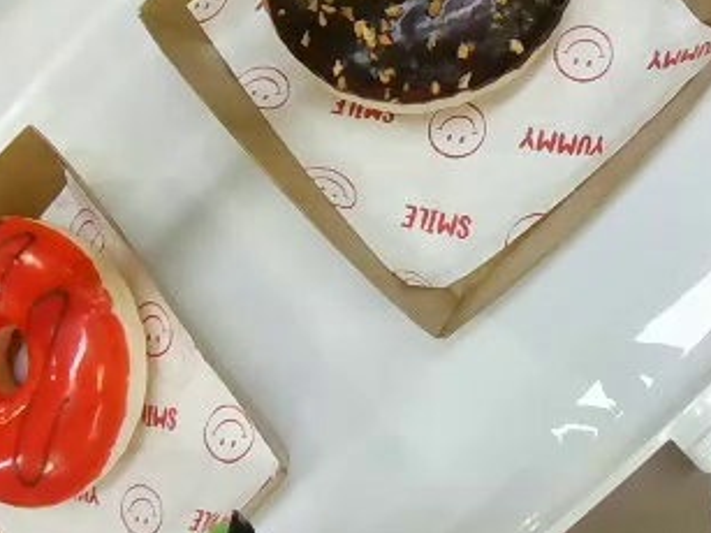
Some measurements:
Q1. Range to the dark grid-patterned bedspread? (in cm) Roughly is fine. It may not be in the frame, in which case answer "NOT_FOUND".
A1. NOT_FOUND

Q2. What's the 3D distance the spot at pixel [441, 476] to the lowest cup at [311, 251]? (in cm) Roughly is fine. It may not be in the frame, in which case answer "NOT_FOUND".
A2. NOT_FOUND

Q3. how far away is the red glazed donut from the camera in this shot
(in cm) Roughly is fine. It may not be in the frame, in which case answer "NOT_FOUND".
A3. 27

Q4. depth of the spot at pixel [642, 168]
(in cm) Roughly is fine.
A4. 23

